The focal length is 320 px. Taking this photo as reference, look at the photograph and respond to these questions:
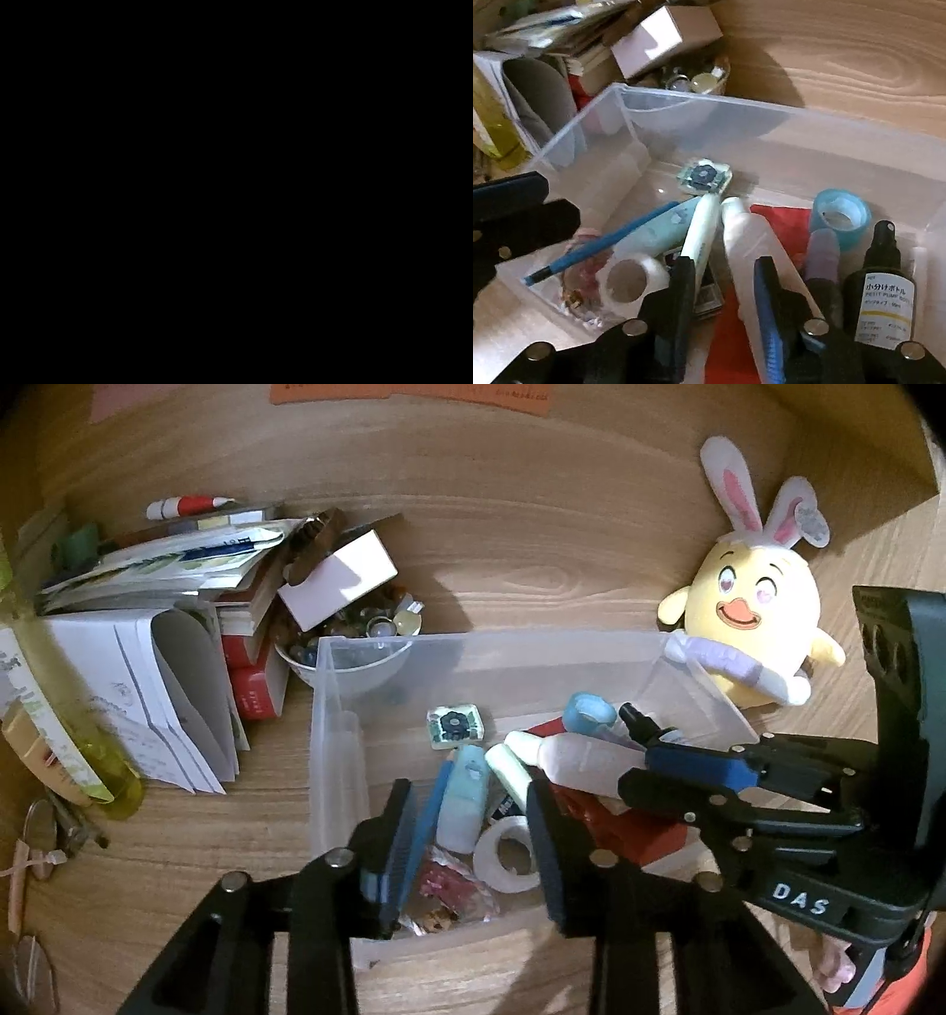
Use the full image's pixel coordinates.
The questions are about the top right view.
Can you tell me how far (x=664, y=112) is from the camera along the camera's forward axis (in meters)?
0.23

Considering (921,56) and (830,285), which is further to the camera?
(921,56)

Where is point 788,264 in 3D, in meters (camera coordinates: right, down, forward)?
(0.035, 0.033, 0.138)

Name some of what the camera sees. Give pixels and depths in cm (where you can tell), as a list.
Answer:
- black pump bottle (883, 290): 12.8 cm
- yellow-green bottle (474, 88): 25.4 cm
- white tape roll (629, 280): 18.1 cm
- red card (732, 362): 13.1 cm
- blue pen (602, 244): 20.7 cm
- white tube (752, 254)

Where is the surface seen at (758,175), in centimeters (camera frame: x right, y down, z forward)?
(3.6, -1.2, 23.3)

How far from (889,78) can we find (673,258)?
0.23m

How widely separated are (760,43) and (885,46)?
113 mm

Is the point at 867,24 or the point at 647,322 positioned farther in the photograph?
the point at 867,24

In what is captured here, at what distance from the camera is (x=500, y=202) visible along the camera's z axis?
0.12 m

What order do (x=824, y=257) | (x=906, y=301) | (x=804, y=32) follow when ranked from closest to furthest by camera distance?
1. (x=906, y=301)
2. (x=824, y=257)
3. (x=804, y=32)

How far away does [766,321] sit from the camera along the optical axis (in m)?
0.09

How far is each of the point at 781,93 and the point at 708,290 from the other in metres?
0.21

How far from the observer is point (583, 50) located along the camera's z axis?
246 millimetres

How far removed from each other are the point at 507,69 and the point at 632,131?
125 mm

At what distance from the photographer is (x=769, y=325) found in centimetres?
8.1

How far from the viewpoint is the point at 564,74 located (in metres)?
0.26

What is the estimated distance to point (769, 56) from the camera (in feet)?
0.90

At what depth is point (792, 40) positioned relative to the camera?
25.2cm
